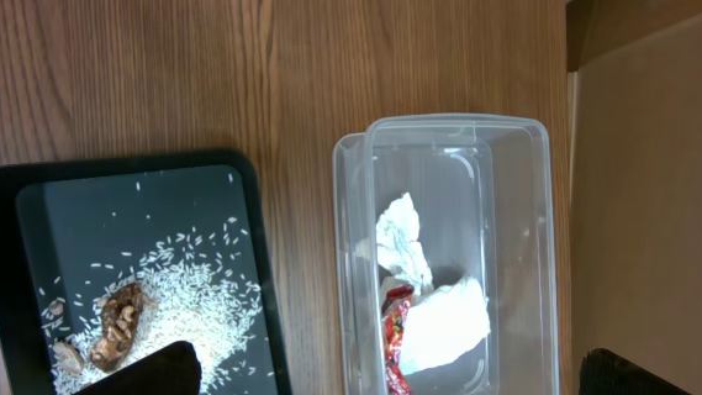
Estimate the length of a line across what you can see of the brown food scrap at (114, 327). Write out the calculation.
Real span ≈ 6.9 cm
Edges: (103, 369), (127, 285)
Span in the image = √((127 - 103)² + (369 - 285)²) = 87 px
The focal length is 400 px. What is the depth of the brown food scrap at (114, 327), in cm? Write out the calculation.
Distance from the camera = focal length × real span / span in the image = 400 × 6.9 / 87 = 31.7 cm
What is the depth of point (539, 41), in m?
0.513
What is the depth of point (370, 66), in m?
0.419
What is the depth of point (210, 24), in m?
0.357
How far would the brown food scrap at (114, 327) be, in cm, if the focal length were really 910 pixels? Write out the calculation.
Distance from the camera = focal length × real span / span in the image = 910 × 6.9 / 87 = 72.2 cm
